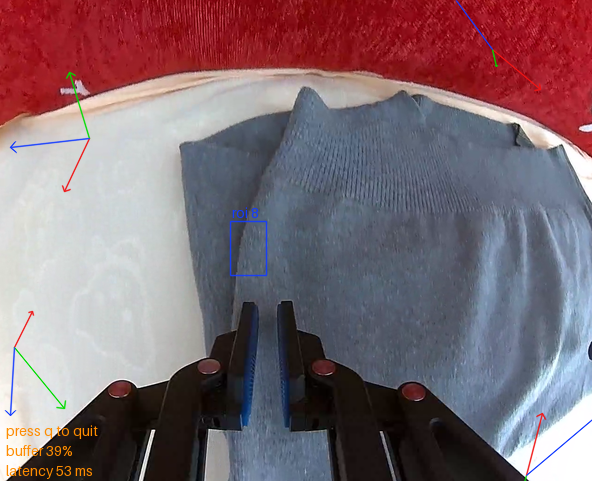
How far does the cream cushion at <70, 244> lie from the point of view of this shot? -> It's roughly 164 mm from the lens.
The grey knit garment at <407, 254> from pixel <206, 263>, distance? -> Around 120 mm, point to point.
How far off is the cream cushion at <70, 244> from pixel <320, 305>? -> Somewhere around 183 mm.
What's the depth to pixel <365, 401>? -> Its depth is about 66 mm.
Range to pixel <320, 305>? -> The depth is 151 mm.
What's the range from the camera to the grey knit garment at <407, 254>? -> The camera is 167 mm from the grey knit garment at <407, 254>.
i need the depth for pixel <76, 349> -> Pixel <76, 349> sits about 145 mm away.
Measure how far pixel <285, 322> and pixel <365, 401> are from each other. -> 52 mm or so.
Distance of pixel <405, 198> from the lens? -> 180 mm or so.
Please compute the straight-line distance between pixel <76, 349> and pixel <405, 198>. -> About 251 mm, straight-line.
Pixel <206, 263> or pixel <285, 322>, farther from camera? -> Pixel <206, 263> is more distant.
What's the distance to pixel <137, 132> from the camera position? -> It's 193 mm away.
